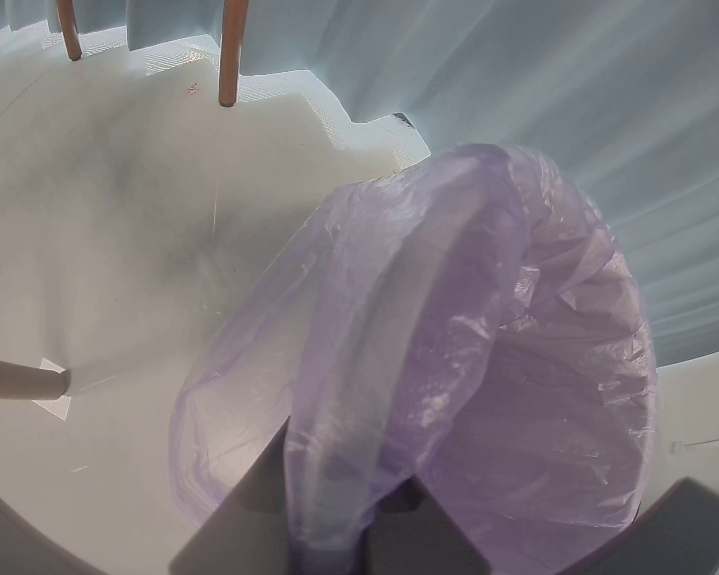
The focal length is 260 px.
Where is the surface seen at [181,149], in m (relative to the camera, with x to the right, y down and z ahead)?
(-0.221, -0.177, 0.254)

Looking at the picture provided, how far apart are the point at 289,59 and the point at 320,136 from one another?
0.151 m

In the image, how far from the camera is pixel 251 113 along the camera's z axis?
1.033 feet

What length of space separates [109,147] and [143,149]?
0.049 m

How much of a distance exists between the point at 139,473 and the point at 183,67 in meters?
0.561

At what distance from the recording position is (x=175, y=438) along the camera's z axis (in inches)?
7.35

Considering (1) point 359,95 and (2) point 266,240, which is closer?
(2) point 266,240

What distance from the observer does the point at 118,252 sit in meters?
0.198

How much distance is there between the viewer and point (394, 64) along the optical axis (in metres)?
0.282

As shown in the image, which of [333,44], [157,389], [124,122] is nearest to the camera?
[157,389]

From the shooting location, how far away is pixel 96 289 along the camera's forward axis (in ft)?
0.591

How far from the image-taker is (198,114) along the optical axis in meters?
0.274

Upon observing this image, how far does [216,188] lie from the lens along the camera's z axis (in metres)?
0.266

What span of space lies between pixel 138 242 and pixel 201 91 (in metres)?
0.262

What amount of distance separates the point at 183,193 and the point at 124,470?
0.997 ft

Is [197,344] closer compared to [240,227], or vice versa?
[197,344]

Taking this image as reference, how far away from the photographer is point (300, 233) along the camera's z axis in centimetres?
30.5

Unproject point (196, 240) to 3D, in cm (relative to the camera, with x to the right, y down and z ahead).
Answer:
(-17.5, -5.1, 24.3)

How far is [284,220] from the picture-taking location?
0.298 m

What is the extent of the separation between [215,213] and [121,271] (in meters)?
0.121

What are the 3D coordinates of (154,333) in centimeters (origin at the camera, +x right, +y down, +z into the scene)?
(-19.7, 4.6, 20.2)

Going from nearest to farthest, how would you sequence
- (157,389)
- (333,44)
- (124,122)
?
1. (157,389)
2. (124,122)
3. (333,44)
